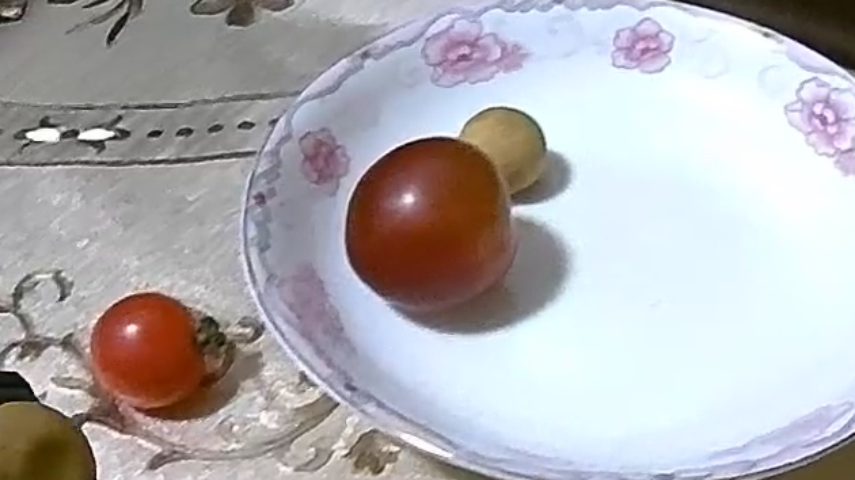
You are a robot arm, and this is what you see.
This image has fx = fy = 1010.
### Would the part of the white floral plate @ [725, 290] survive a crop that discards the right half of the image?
no

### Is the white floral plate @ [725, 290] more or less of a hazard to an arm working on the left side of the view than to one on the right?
less

